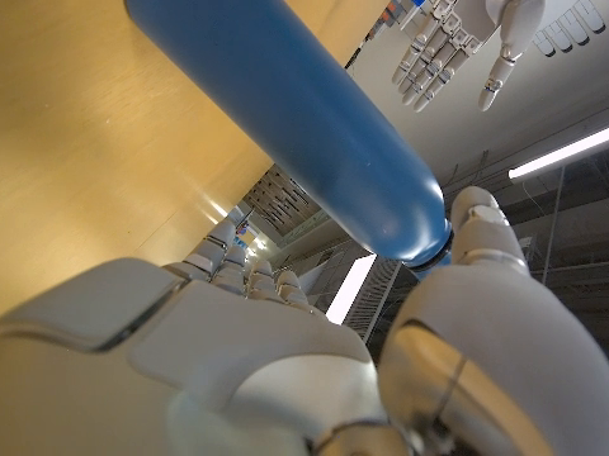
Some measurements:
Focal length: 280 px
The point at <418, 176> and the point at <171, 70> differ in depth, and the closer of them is the point at <418, 176>.
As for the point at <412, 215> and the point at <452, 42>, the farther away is the point at <452, 42>.
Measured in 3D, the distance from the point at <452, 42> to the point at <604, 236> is 281.8 cm.
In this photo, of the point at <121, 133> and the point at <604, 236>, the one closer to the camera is the point at <121, 133>.
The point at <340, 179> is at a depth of 16.3 cm.
